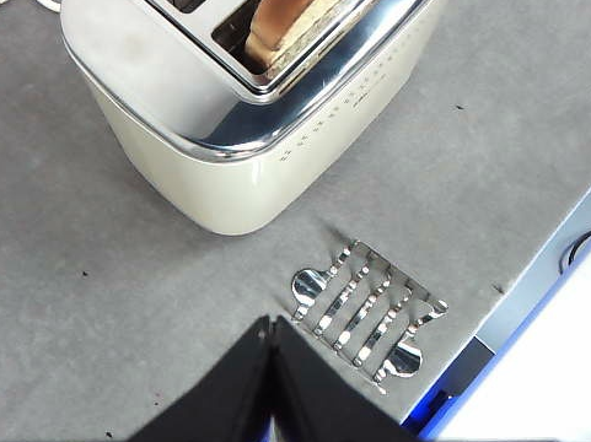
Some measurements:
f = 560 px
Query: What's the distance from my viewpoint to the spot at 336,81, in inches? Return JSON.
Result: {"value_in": 11.8}
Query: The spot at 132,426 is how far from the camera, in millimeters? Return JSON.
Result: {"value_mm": 407}
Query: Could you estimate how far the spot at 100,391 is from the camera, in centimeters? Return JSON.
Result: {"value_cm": 41.2}
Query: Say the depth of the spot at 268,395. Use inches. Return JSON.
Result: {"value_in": 4.5}
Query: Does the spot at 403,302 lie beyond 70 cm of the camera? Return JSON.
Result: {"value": false}
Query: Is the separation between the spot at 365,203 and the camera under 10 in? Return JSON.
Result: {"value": false}
